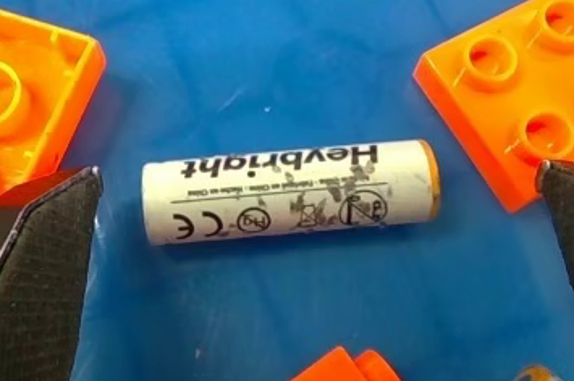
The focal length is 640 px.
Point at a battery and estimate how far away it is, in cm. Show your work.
Location: (290, 191)
Edge pixels: (143, 204), (438, 179)
Apparent size = √((438 - 143)² + (204 - 179)²) = 296 px
Physical size ≈ 4.9 cm
Depth = focal length · physical size / apparent size = 640 · 4.9 / 296 = 10.6 cm
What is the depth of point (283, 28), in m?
0.129
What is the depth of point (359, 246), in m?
0.112
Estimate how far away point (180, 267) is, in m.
0.112
